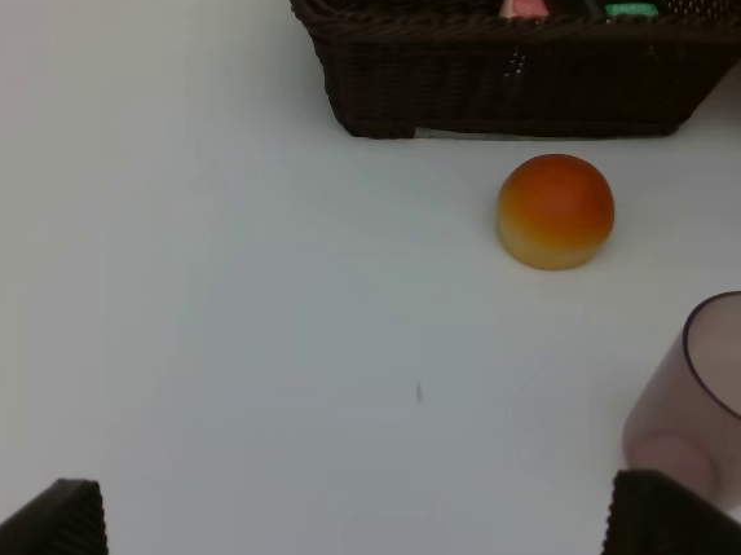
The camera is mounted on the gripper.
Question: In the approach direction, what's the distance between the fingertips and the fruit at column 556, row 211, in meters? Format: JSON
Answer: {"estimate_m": 0.324}

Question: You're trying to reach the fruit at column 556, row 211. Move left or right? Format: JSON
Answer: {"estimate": "right"}

